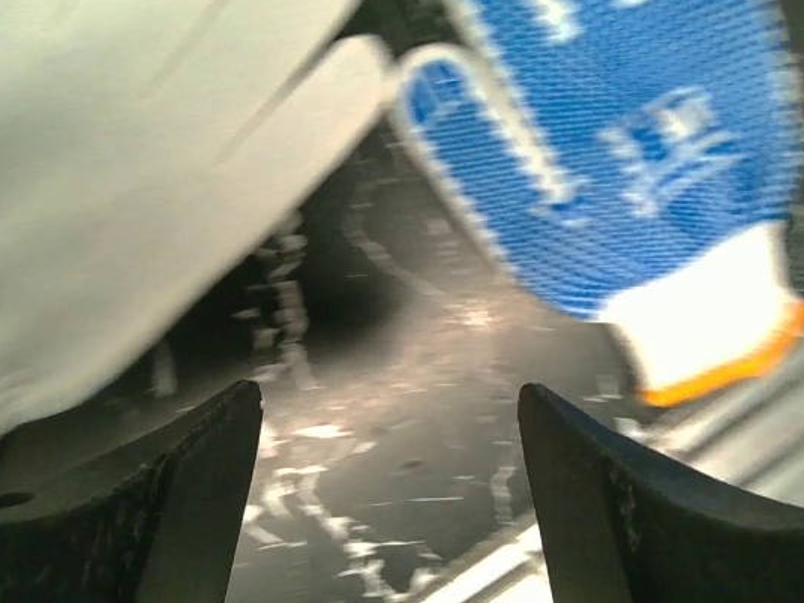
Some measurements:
### find the forward offset of the glove at 611,137 from the fingertips along the tool axis
Answer in centimetres. A rough figure will do. Answer in a sentence.
Counting only the direction the gripper points, the glove at 611,137 is ahead of the jaw tips by 9 centimetres.

### Where's the glove at 611,137 relative to the claw, left or right? Answer in a sentence.
Relative to the gripper, the glove at 611,137 is on the right.

